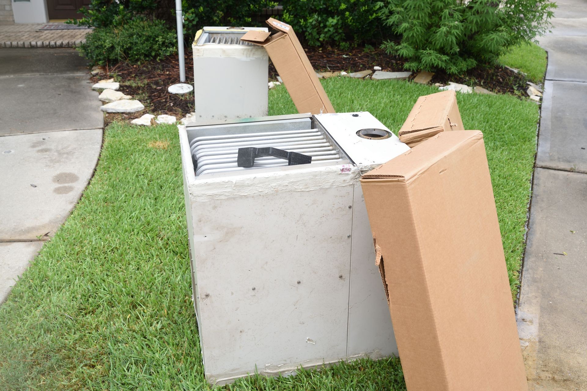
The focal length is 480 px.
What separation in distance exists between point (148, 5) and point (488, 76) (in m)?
4.99

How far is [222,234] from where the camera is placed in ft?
5.73

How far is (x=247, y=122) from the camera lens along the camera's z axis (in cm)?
227

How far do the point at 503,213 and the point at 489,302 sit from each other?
1959 millimetres

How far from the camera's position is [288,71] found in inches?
128

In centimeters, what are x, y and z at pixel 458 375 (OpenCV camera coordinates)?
(54, 58, 155)

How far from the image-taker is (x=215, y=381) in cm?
206

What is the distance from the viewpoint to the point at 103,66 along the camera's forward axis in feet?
22.1

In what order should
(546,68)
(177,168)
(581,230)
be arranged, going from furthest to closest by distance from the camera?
(546,68) → (177,168) → (581,230)

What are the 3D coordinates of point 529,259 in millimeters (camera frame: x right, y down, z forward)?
(1526, 412, 3078)

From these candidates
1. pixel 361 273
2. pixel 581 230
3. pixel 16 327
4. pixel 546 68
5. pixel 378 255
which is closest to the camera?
pixel 378 255

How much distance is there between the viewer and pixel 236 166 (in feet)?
6.22

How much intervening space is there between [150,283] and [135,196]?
1050mm

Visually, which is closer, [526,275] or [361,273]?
[361,273]

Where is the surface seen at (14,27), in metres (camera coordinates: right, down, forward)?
(-5.41, -3.25, 9.23)

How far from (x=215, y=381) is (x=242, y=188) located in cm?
93

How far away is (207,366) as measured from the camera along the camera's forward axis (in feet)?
6.61

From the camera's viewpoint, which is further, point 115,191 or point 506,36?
point 506,36

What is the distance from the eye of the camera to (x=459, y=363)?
1.55 metres

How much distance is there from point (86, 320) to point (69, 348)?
18 centimetres

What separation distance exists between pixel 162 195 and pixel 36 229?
2.86 ft

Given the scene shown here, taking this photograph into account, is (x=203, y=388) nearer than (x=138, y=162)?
Yes

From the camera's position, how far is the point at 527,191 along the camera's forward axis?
3.81 m
